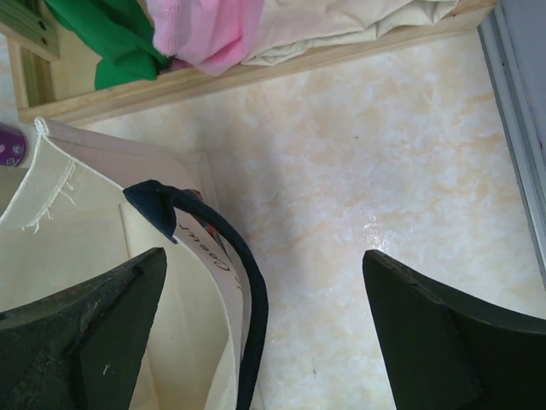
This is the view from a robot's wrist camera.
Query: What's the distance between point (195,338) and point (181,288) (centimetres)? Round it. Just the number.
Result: 7
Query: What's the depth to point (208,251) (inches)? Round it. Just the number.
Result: 8
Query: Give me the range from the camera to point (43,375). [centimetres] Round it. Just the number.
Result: 7
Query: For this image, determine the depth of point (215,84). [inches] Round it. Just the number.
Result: 16
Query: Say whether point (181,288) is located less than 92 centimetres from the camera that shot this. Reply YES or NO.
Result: YES
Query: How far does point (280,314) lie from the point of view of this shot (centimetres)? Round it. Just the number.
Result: 42
